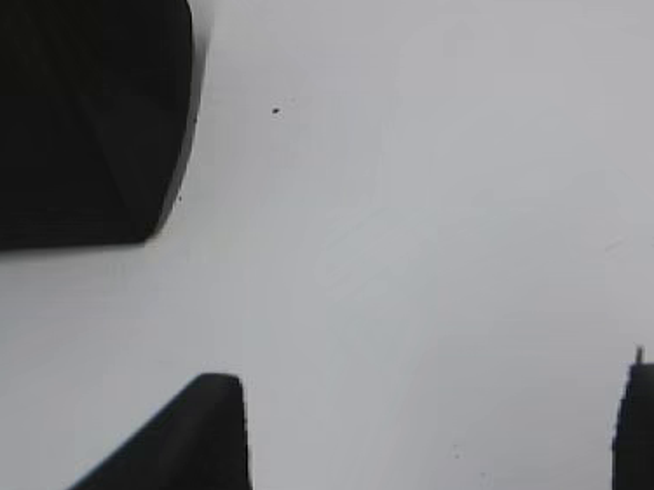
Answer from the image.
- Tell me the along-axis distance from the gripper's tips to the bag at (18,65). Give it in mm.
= 239
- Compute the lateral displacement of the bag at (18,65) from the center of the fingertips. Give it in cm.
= left by 15.6
